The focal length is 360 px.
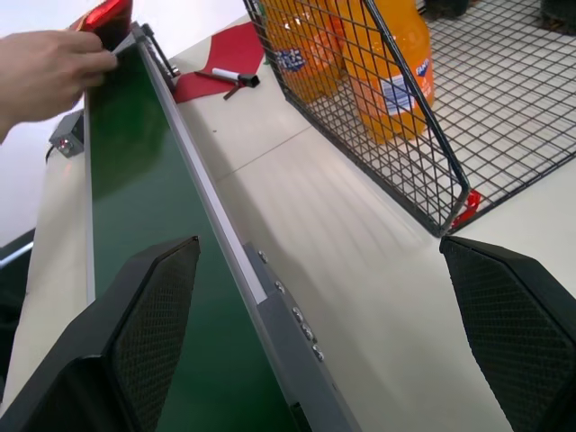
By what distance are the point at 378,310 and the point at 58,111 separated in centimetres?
35.1

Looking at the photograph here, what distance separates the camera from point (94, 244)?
0.23m

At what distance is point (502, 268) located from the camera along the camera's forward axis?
7.5 cm

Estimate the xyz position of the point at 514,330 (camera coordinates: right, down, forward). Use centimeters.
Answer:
(4.6, 2.3, 7.1)

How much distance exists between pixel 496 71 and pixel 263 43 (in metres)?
0.22

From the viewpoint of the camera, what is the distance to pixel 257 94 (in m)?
0.43

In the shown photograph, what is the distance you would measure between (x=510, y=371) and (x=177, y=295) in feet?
0.24

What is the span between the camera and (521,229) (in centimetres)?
21.2

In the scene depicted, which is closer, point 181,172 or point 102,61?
point 181,172

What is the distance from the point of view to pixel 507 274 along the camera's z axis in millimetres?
74

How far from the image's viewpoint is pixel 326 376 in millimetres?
136

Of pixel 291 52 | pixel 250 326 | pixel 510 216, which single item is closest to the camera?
pixel 250 326

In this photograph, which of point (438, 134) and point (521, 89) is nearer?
point (438, 134)

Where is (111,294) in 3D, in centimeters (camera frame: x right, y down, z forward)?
(-3.4, 1.5, 6.8)

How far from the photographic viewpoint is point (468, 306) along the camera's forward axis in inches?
3.58

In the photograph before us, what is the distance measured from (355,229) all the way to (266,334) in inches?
5.17

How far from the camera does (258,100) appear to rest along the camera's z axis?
1.387ft
